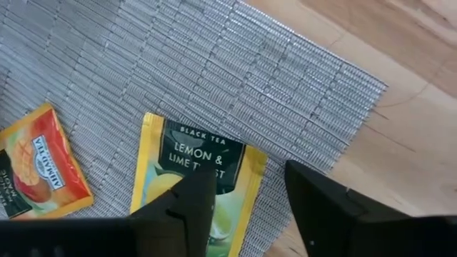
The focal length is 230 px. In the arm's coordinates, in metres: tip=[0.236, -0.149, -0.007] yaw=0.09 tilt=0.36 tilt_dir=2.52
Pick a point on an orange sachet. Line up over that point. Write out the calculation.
Orange sachet: pixel (39, 168)
Going straight down, the gripper lands at: (256, 166)
Error right in the picture: about -0.134 m
Error up in the picture: about -0.010 m
Picture right, in the arm's axes = (cos(yaw), sin(yaw)) = (cos(0.09), sin(0.09)) = (0.996, 0.090)
Picture up, in the arm's axes = (-sin(yaw), cos(yaw)) = (-0.090, 0.996)
Move = error right * picture right + error up * picture up = -0.134 * (0.996, 0.090) + (-0.010) * (-0.090, 0.996) = (-0.133, -0.022) m
Target = tip + move = (0.236, -0.149) + (-0.133, -0.022) = (0.103, -0.171) m
Length of the move = sqrt((-0.133)^2 + (-0.022)^2) = 0.135 m
Lined up already (within 0.02 m)? 0.135 >= 0.02, so no
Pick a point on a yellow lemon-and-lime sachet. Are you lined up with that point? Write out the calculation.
Yellow lemon-and-lime sachet: pixel (228, 196)
Going straight down, the gripper lands at: (256, 166)
Error right in the picture: about -0.013 m
Error up in the picture: about -0.016 m
Picture right, in the arm's axes = (cos(yaw), sin(yaw)) = (cos(0.09), sin(0.09)) = (0.996, 0.090)
Picture up, in the arm's axes = (-sin(yaw), cos(yaw)) = (-0.090, 0.996)
Move = error right * picture right + error up * picture up = -0.013 * (0.996, 0.090) + (-0.016) * (-0.090, 0.996) = (-0.012, -0.017) m
Target = tip + move = (0.236, -0.149) + (-0.012, -0.017) = (0.224, -0.166) m
Length of the move = sqrt((-0.012)^2 + (-0.017)^2) = 0.021 m
Lined up (within 0.02 m)? 0.021 >= 0.02, so no
